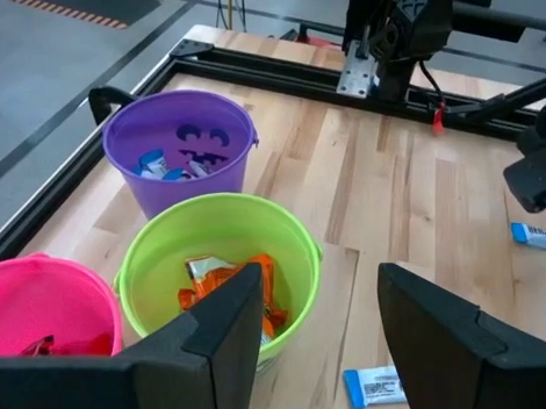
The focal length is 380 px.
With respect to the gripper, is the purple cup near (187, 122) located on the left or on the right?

Hmm, left.

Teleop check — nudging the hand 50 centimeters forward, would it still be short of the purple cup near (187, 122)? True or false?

false

